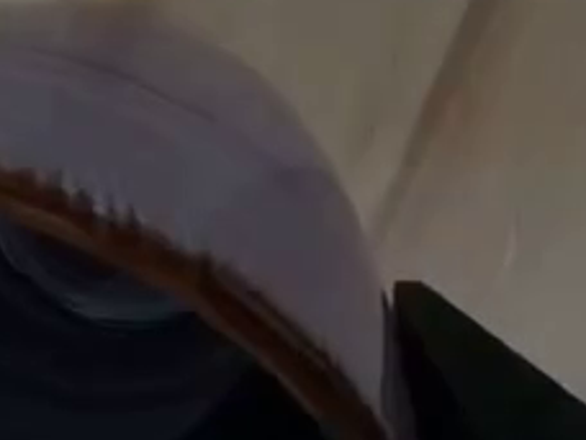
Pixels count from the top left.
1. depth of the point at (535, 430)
about 6.8 centimeters
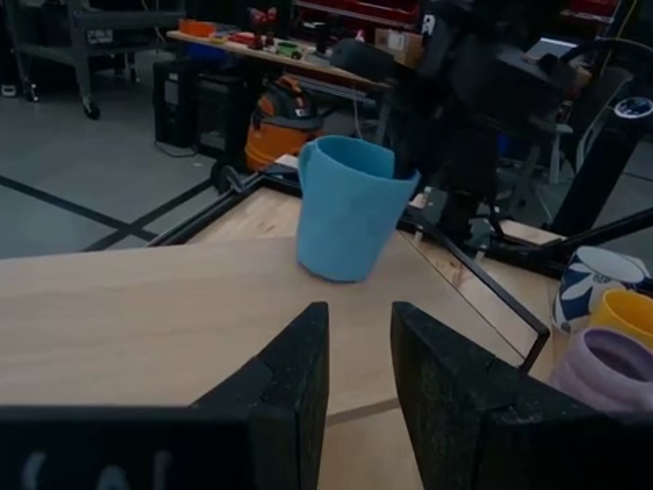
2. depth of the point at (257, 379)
about 6.7 centimeters
